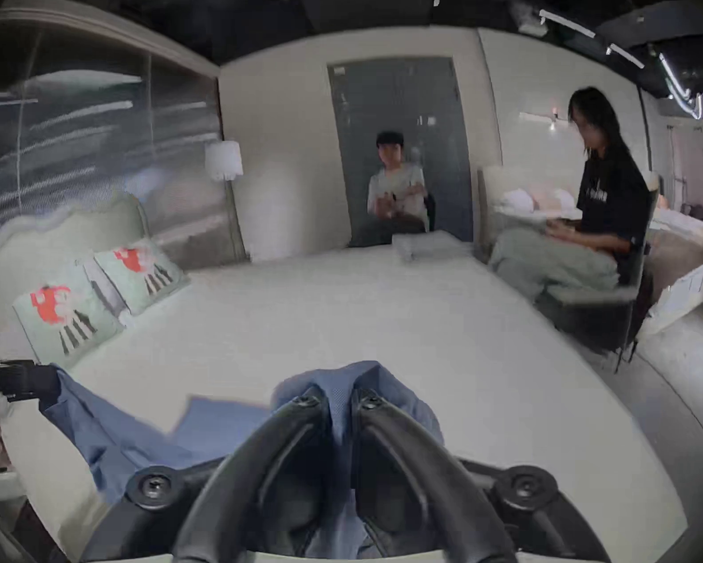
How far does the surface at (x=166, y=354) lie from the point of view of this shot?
About 56.6 cm.

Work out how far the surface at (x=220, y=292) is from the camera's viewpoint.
About 98.4 cm from the camera.

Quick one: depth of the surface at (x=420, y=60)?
The depth is 204.1 cm.

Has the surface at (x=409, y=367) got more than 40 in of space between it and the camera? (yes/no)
no

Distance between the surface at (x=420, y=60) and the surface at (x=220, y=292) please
Around 304.2 cm, point to point.

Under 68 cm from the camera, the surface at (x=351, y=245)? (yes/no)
no

